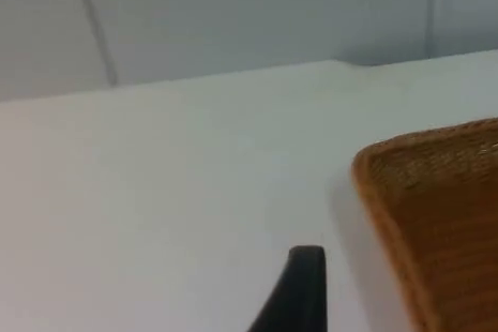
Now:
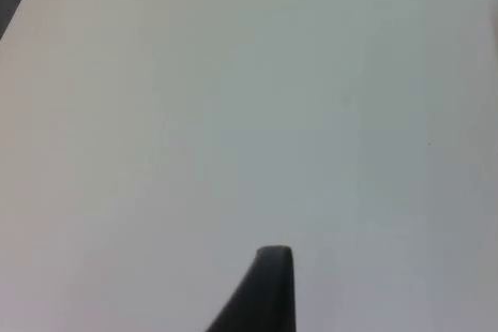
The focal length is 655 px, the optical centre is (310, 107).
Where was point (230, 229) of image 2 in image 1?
out of view
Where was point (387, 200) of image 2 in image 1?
out of view
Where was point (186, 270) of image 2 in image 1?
out of view
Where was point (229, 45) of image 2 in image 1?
[79, 284]
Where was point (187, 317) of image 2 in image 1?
out of view
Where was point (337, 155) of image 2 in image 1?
out of view
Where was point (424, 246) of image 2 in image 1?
out of view
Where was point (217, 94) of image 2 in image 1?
out of view
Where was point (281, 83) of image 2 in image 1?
[136, 314]
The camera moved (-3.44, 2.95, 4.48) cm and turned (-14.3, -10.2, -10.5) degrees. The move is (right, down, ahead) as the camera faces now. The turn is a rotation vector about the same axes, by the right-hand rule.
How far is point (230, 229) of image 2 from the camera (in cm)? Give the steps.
Match in image 1: out of view, so can't triangulate
Depth by eye ≈ 45.1 cm
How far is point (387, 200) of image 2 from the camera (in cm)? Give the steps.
Match in image 1: out of view, so can't triangulate
Depth by eye ≈ 46.4 cm
